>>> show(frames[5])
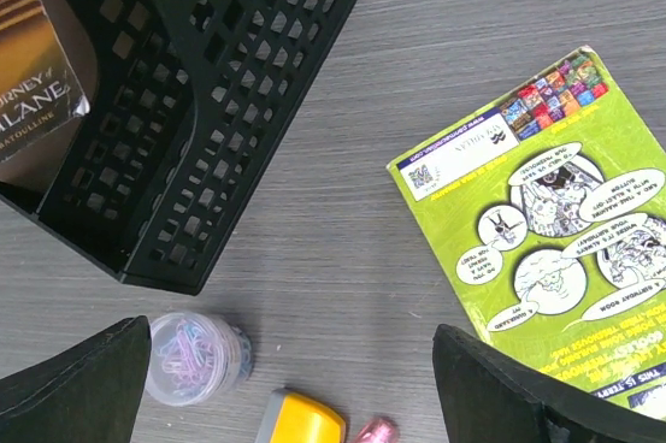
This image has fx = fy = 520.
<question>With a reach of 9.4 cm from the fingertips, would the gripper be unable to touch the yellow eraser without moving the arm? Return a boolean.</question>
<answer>True</answer>
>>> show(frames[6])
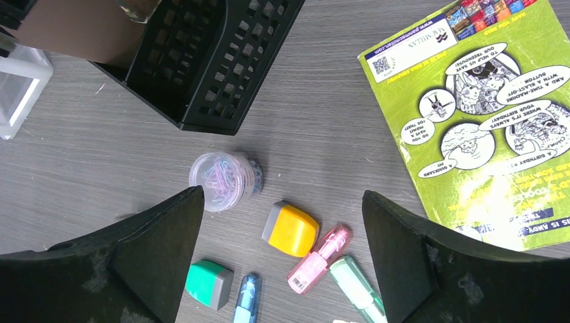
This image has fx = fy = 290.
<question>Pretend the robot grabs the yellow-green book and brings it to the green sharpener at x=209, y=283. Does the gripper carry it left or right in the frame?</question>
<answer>Left</answer>
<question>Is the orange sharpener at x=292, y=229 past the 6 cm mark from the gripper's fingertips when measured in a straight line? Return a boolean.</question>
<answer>True</answer>
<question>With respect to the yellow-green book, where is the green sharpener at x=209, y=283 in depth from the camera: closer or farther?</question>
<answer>Farther</answer>
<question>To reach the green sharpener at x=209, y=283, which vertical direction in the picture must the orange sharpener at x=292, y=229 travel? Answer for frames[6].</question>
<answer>Down</answer>
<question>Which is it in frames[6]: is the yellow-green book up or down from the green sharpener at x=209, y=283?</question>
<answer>Up</answer>
